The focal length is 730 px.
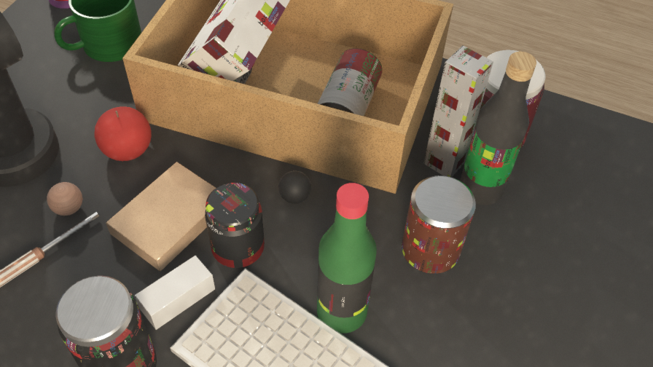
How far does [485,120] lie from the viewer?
860mm

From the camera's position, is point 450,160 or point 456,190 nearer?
point 456,190

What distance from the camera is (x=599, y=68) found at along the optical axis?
6.609 feet

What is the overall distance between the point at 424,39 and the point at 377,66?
0.093 meters

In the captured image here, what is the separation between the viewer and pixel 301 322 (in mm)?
835

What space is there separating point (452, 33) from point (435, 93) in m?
1.064

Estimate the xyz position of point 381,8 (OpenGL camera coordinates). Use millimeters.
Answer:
(80, 255, -1059)

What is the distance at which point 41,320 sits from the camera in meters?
0.847

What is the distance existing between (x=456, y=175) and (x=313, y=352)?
33.1 cm

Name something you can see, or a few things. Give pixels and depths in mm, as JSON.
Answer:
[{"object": "box", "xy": [163, 216], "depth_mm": 907}, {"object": "block", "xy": [175, 292], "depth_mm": 833}, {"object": "can", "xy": [353, 82], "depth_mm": 999}]

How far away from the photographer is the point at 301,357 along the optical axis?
2.655 ft

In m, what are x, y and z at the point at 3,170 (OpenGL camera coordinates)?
(-0.416, 0.017, -0.935)

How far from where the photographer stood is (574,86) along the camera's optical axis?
6.465 feet

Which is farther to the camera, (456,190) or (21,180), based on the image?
(21,180)

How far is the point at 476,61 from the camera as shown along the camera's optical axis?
851 millimetres

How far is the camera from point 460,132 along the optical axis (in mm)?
911

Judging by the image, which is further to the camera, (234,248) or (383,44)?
(383,44)

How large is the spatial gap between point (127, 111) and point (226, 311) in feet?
1.011
